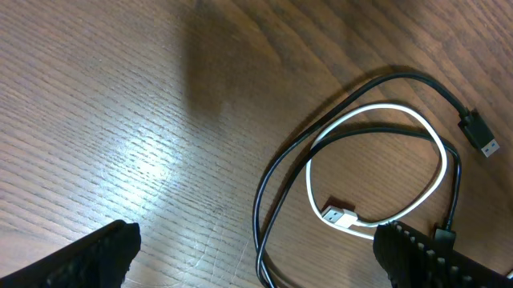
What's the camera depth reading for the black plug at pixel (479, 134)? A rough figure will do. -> 20 centimetres
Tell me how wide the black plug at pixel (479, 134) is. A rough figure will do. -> 2 centimetres
